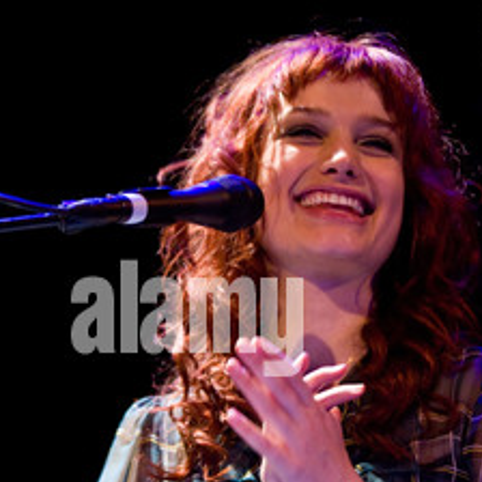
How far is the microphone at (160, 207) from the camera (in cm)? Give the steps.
Opposite edges: (61, 227), (263, 196)
Actual size parallel to the image plane ≈ 14.3 cm
Size in pixels = √((263 − 61)² + (227 − 196)²) = 204 px
Focal length ≈ 2920 px
Distance = focal length × actual size / size in pixels = 2920 × 14.3 / 204 = 204.7 cm
